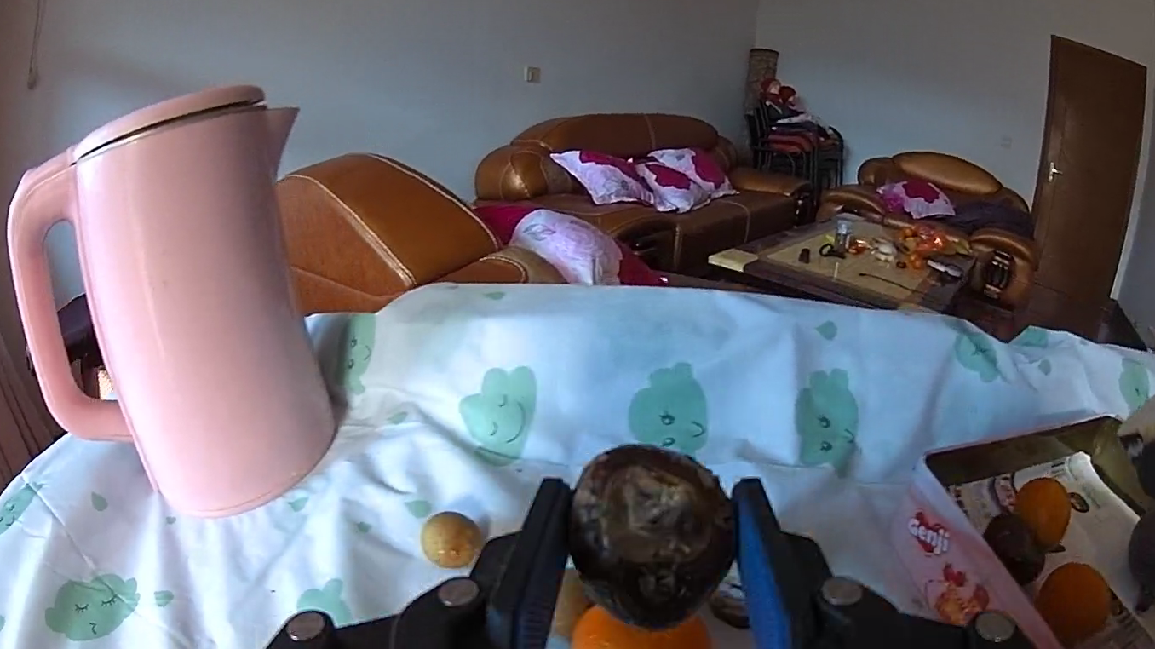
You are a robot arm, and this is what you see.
[request] If the robot exchanged the positions of the small yellowish round fruit at [451, 538] and the dark brown wrinkled fruit at [653, 551], would the small yellowish round fruit at [451, 538] appear on the right or left of the dark brown wrinkled fruit at [653, 551]?
[reply] right
[request] Counting objects from the left edge of the photo, would the dark brown wrinkled fruit at [653, 551] be counted before the small yellowish round fruit at [451, 538]?
[reply] no
